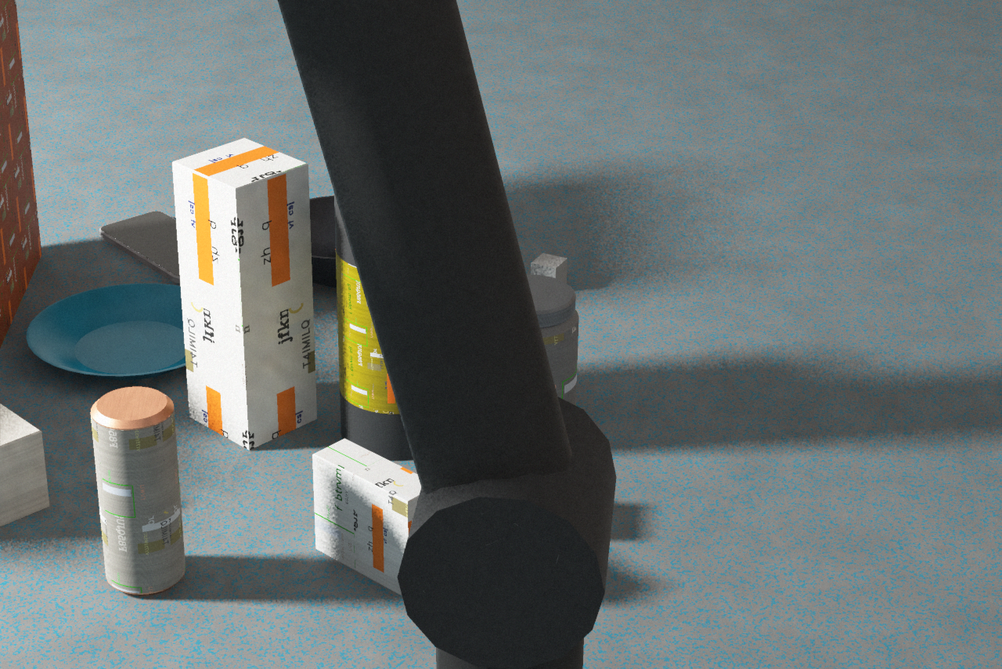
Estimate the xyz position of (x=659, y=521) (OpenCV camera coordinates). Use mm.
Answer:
(113, 133, 1413)

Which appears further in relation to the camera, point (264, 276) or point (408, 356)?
point (264, 276)

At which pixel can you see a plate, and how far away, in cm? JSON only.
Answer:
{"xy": [113, 331], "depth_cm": 165.8}

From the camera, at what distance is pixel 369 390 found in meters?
1.461

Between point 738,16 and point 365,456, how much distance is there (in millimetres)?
1264

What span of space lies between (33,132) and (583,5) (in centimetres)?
74.4

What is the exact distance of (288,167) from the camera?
1.434 m

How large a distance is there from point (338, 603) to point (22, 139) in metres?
0.612

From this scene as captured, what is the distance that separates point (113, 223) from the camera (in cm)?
184.5

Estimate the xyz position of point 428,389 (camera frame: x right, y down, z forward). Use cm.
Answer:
(-3.6, 2.7, 98.5)

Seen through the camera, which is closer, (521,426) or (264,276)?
(521,426)

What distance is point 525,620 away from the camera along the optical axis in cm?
101.8

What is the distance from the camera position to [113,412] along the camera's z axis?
1.271 m

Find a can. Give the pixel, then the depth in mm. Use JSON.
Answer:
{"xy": [138, 489], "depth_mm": 1281}

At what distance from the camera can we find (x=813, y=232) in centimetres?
186.6

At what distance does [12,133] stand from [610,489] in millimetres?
806

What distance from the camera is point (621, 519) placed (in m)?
1.414

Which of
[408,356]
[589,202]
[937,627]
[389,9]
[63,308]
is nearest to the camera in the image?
[389,9]

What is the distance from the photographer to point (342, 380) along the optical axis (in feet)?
4.863
